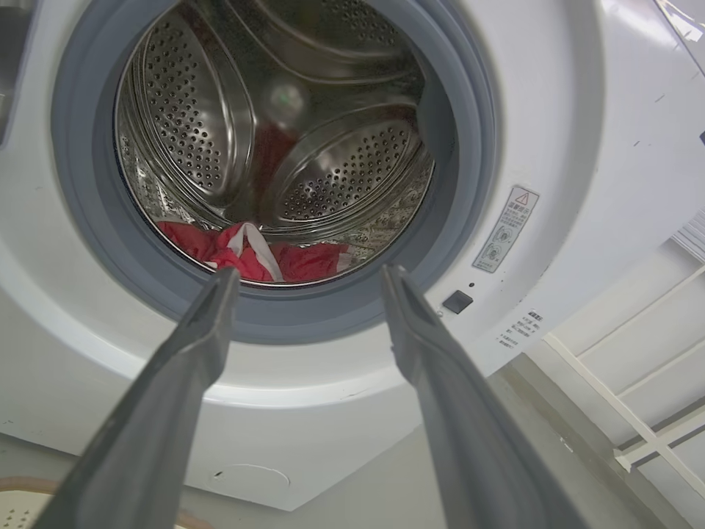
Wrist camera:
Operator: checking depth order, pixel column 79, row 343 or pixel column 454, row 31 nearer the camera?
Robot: pixel column 454, row 31
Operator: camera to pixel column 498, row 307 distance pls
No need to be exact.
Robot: approx. 37 centimetres
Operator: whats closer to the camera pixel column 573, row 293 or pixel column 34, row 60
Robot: pixel column 34, row 60
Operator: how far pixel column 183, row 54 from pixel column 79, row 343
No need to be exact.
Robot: approx. 47 centimetres
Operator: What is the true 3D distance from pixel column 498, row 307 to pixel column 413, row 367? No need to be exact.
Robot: approx. 32 centimetres
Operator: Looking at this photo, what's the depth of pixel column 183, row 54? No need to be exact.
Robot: approx. 55 centimetres
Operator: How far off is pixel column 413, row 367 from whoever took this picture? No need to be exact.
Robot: approx. 8 centimetres
